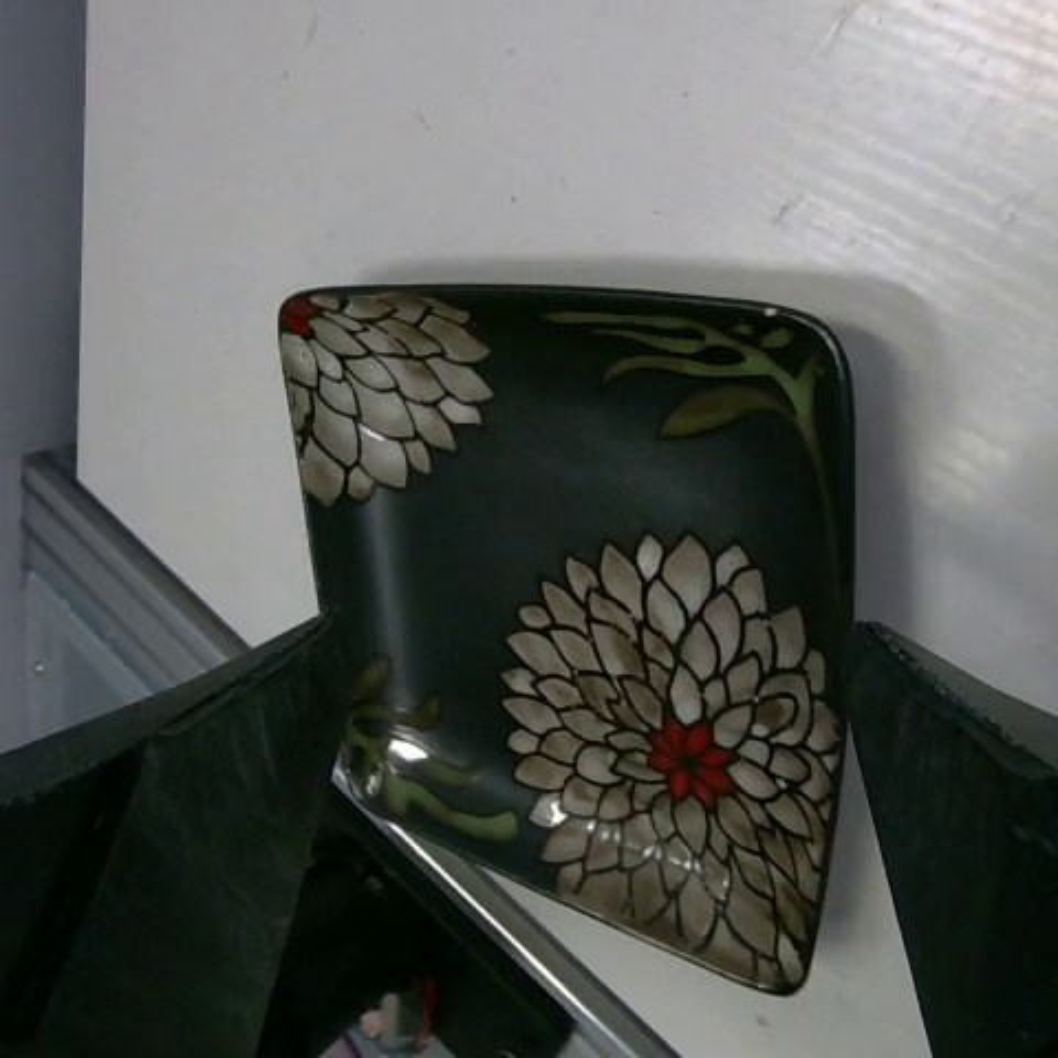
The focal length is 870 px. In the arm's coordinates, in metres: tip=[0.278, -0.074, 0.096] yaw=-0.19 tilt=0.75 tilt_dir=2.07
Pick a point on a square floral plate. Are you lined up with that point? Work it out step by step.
Square floral plate: pixel (578, 494)
Where the gripper would land if lowered straight down: (774, 519)
Error right in the picture ≈ -0.062 m
Error up in the picture ≈ -0.005 m (measured in the arm's xy plane; from this camera angle, the point appears above the landing spot)
Picture right, in the arm's axes = (cos(yaw), sin(yaw)) = (cos(-0.19), sin(-0.19)) = (0.982, -0.189)
Picture up, in the arm's axes = (-sin(yaw), cos(yaw)) = (0.189, 0.982)
Move = error right × picture right + error up × picture up = -0.062 × (0.982, -0.189) + (-0.005) × (0.189, 0.982) = (-0.062, 0.007) m
Target = tip + move = (0.278, -0.074) + (-0.062, 0.007) = (0.216, -0.067) m
Length of the move = √((-0.062)² + 0.007²) = 0.062 m
Lined up (within 0.02 m)? 0.062 ≥ 0.02, so no
